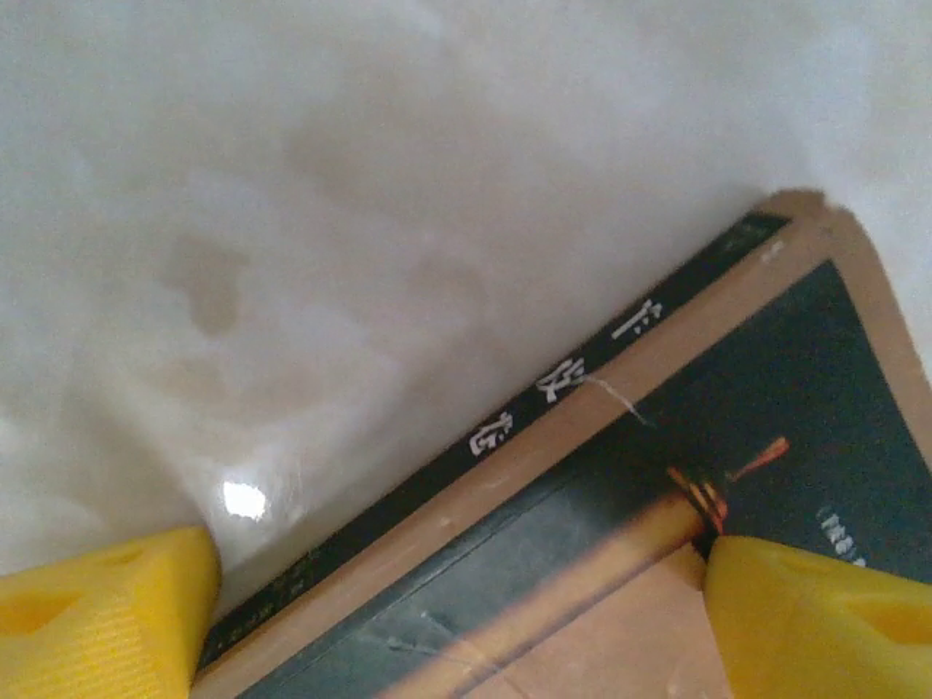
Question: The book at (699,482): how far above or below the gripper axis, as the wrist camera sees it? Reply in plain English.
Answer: Aligning the fingers with the book at (699,482), as seen in the wrist camera, takes a vertical move of 1.7 cm up.

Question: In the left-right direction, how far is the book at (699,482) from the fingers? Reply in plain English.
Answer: The lateral shift required before the jaws line up with the book at (699,482) is 3.6 cm to the right.

